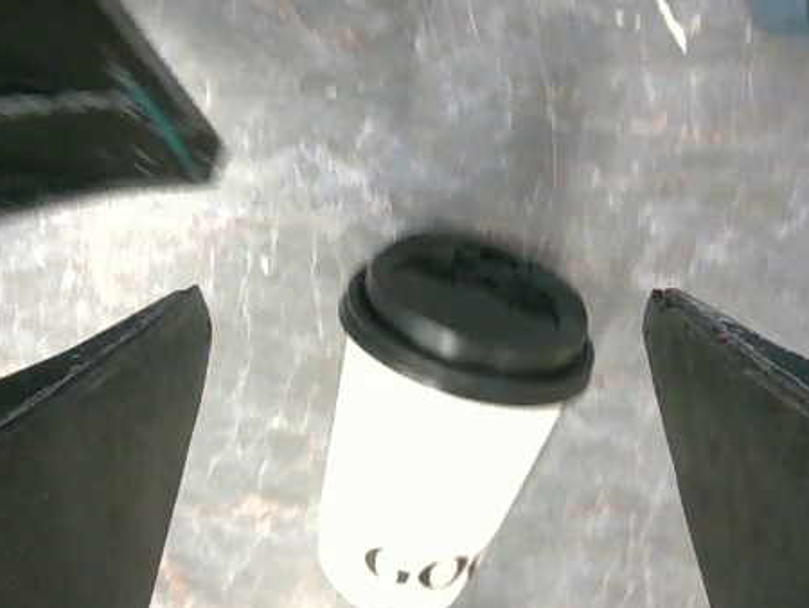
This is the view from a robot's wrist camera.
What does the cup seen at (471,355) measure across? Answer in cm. 7.0 cm
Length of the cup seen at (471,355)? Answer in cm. 13.3 cm
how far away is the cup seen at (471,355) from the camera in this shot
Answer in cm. 23.4 cm
